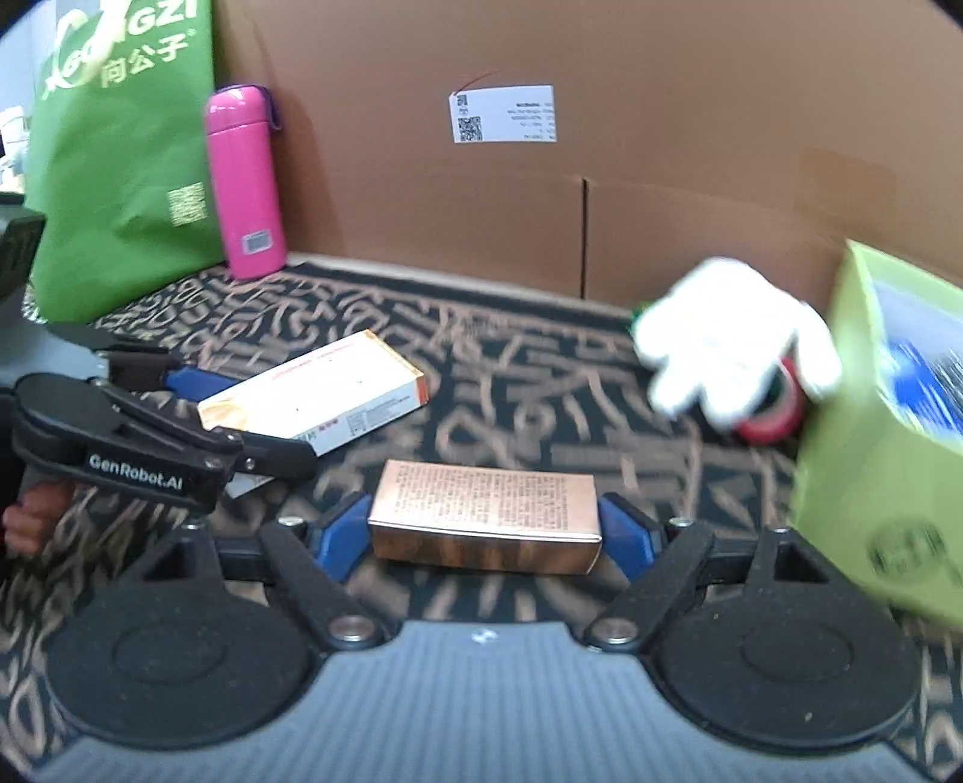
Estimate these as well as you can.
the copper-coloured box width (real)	3 centimetres.
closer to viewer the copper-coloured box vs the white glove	The copper-coloured box.
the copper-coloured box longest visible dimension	7 centimetres.
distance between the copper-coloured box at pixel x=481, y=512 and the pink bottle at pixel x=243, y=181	39 centimetres.
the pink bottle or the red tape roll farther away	The pink bottle.
